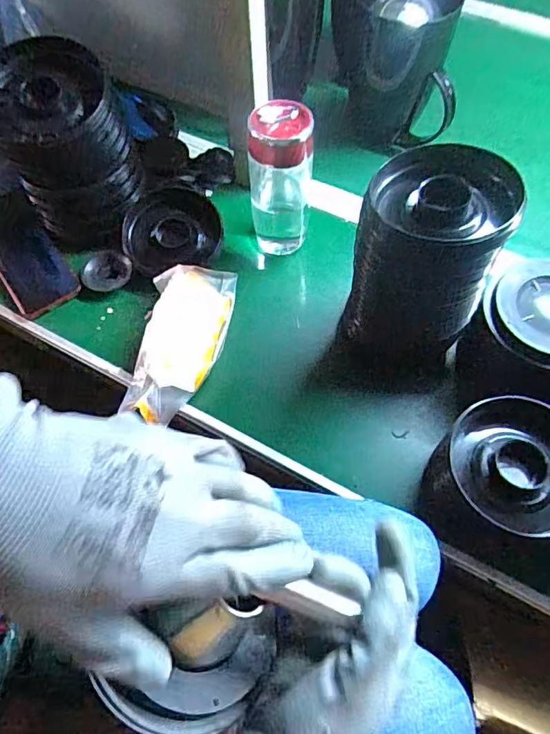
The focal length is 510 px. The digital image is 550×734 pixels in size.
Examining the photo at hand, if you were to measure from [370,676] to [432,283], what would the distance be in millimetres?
322

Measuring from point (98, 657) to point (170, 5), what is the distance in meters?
0.722

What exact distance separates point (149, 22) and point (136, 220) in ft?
0.919

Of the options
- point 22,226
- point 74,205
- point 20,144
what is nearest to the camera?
point 20,144

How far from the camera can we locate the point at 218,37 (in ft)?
2.350

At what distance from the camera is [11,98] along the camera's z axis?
0.532m

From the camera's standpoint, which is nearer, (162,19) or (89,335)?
(89,335)

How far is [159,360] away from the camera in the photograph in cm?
53.0

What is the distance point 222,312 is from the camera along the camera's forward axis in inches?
22.49

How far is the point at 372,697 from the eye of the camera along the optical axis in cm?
26.4

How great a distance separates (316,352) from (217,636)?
1.180 ft

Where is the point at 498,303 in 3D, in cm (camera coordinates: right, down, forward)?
(21.1, -6.0, 48.5)

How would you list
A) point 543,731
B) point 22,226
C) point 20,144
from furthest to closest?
point 22,226 > point 20,144 > point 543,731

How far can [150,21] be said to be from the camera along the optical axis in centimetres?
67.7

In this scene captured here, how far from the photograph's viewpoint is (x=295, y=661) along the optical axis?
0.316 m

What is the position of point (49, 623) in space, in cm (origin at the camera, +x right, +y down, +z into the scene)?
(-9.1, 10.4, 20.7)

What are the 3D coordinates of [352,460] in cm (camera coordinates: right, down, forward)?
(7.9, 9.6, 52.8)

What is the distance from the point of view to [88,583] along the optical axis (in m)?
0.200

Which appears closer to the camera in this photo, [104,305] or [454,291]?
[454,291]

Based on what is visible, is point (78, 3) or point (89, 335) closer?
point (89, 335)

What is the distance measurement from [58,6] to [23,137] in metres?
0.269

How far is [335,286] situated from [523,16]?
835 millimetres

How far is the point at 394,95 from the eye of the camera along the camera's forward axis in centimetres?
75.3
